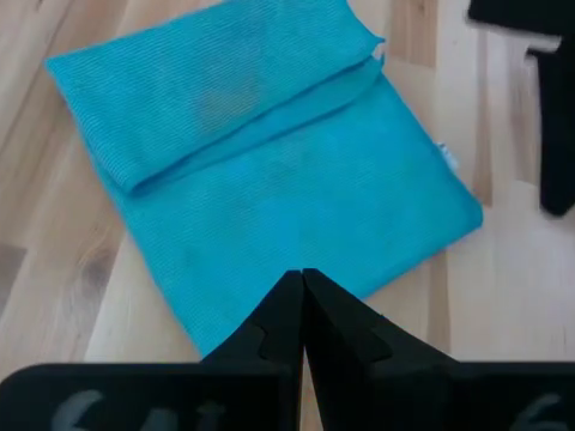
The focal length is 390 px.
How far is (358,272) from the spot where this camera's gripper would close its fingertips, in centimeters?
12.4

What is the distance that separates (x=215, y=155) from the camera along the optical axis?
0.226m

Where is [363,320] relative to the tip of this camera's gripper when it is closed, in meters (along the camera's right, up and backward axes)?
(0.011, 0.001, 0.037)

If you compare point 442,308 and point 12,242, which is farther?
point 442,308

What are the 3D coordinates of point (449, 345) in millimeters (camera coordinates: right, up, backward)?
(93, -75, -227)

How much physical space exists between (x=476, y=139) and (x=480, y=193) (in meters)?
0.042

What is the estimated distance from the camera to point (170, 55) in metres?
0.229

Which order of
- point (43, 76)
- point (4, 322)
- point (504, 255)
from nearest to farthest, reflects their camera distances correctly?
1. point (4, 322)
2. point (43, 76)
3. point (504, 255)

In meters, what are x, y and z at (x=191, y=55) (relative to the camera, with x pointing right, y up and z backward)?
(-0.059, 0.097, -0.233)

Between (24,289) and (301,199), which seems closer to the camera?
(24,289)

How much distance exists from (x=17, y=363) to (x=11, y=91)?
0.150 meters

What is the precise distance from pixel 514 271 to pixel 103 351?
9.68 inches

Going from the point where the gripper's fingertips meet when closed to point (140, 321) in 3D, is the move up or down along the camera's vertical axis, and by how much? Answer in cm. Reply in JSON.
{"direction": "down", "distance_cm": 3.3}

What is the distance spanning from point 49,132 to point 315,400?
206 millimetres

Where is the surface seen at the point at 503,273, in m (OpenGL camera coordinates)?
(0.136, -0.037, -0.251)

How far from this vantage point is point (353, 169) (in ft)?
0.817

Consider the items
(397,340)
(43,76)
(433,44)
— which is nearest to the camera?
(397,340)

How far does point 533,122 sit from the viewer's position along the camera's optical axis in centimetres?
30.1

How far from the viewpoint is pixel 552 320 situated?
0.814ft

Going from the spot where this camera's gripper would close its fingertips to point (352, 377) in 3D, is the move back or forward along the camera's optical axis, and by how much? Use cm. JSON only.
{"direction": "back", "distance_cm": 4.7}

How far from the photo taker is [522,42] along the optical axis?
32.8 cm

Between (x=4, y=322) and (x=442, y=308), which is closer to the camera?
(x=4, y=322)

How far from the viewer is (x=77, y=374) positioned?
34mm

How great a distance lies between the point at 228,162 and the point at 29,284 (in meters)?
0.123

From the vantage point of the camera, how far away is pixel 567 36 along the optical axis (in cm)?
12.8

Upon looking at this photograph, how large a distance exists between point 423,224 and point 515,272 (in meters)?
0.067

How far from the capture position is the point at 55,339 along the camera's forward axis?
17.9cm
